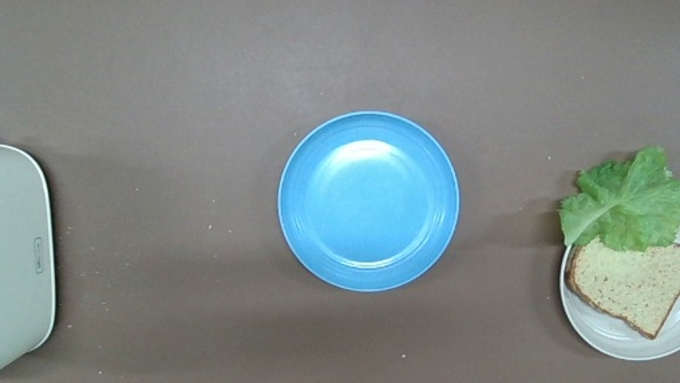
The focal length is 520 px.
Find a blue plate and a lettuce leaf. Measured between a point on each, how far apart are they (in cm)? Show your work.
Blue plate: at (368, 192), depth ≈ 58.5 cm
Lettuce leaf: at (629, 204), depth ≈ 56.6 cm
Difference across the image ≈ 28.6 cm
Depth difference = 58.5 − 56.6 = 1.9 cm
Total distance = √(difference across the image² + depth difference²) = √(28.6² + 1.9²) = 28.7 cm
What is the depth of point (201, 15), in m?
0.57
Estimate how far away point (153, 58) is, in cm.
56.8
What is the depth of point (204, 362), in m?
0.60
